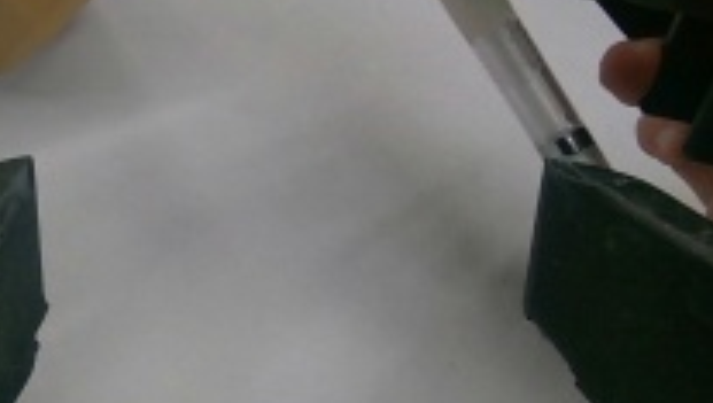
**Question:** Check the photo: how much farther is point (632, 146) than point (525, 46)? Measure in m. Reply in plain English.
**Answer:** I'd say 0.211 m.

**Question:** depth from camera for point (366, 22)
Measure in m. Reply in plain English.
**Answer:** Somewhere near 0.285 m.

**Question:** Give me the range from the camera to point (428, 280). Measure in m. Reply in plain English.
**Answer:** I'd say 0.229 m.

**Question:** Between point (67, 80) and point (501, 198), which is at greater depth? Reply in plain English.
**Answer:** Point (501, 198) is more distant.

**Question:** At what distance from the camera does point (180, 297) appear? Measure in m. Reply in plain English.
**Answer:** It's 0.167 m away.

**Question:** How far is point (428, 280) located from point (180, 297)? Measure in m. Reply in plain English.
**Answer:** Approximately 0.087 m.

